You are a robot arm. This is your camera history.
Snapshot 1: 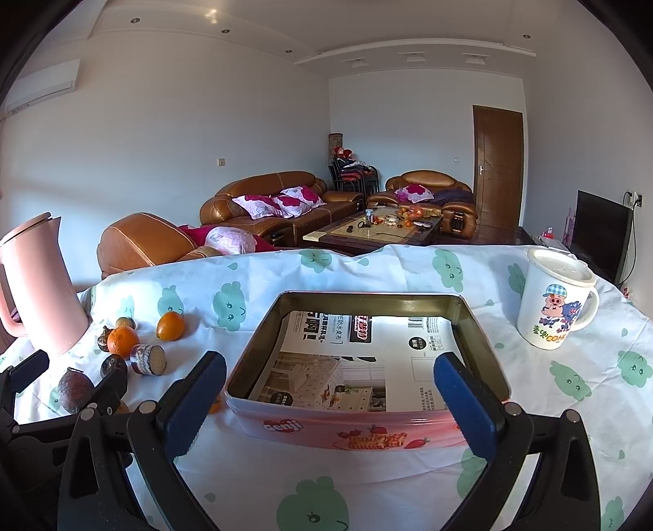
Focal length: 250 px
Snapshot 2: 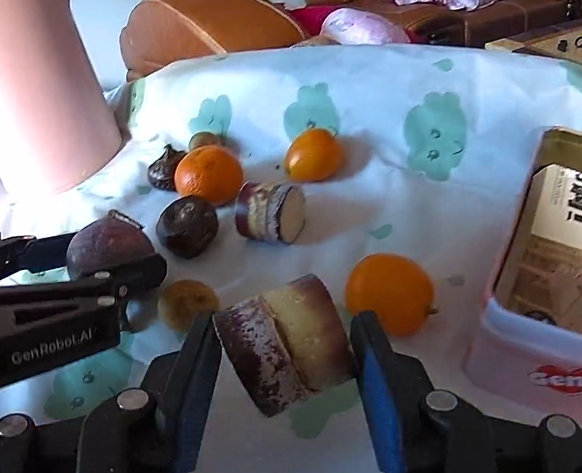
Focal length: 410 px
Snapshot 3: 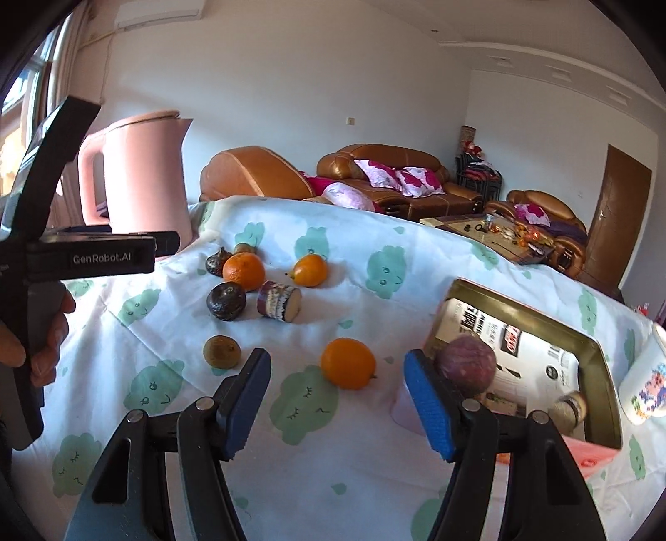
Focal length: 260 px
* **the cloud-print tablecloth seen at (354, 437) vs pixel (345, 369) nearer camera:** the cloud-print tablecloth seen at (354, 437)
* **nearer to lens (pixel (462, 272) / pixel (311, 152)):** pixel (462, 272)
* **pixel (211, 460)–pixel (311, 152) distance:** 274 centimeters
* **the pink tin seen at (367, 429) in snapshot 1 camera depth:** 14 centimeters
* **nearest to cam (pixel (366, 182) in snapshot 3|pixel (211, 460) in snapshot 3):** pixel (211, 460) in snapshot 3
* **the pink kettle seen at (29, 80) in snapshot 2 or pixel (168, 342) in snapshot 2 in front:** pixel (168, 342) in snapshot 2
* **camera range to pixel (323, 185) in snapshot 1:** 373 centimeters
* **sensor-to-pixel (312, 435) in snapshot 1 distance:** 15 centimeters
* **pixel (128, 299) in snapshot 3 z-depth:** 22 centimeters
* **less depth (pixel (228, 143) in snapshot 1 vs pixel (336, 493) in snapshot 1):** pixel (336, 493) in snapshot 1
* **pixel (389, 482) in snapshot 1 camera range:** 12 centimeters
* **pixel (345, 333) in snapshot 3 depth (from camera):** 23 centimeters
